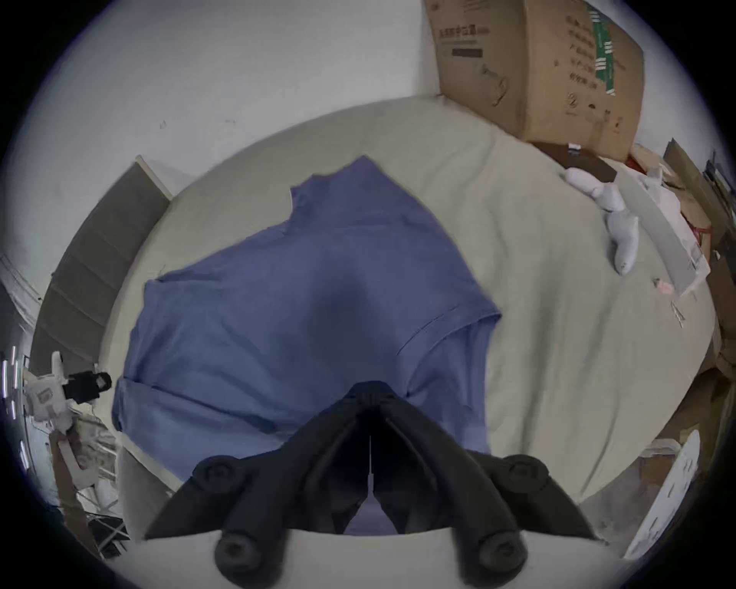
The spot at pixel (532,211) and the spot at pixel (448,315): which of them is farther from the lens?
the spot at pixel (532,211)
If I'm looking through this camera, how far away is the spot at pixel (501,369)?
15.8 cm
Camera distance of the spot at pixel (400,372)?
17.6 cm
Depth check: which is nearer the camera, the spot at pixel (385,105) or the spot at pixel (364,180)?
the spot at pixel (364,180)
Find the depth of the spot at pixel (377,176).
31.8 cm
What distance is there between the spot at pixel (364,180) and the spot at pixel (532,211)?
25.7 cm
